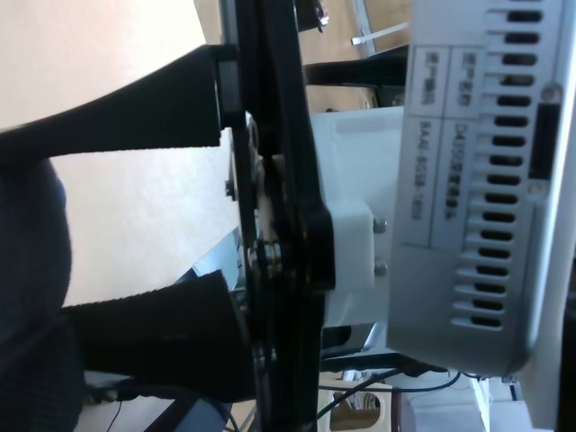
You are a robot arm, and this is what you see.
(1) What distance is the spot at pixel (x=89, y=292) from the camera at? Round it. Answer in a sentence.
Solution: From the lens, the spot at pixel (x=89, y=292) is about 52 cm away.
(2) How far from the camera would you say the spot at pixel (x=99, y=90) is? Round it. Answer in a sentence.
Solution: From the viewpoint of this photo, the spot at pixel (x=99, y=90) is 58 cm away.
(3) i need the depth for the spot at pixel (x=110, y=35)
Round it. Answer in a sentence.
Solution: The camera depth at the spot at pixel (x=110, y=35) is 61 cm.
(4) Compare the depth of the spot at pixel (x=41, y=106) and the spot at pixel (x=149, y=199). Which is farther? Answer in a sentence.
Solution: Comparing the spot at pixel (x=41, y=106) with the spot at pixel (x=149, y=199), the object at greater depth is the spot at pixel (x=149, y=199).
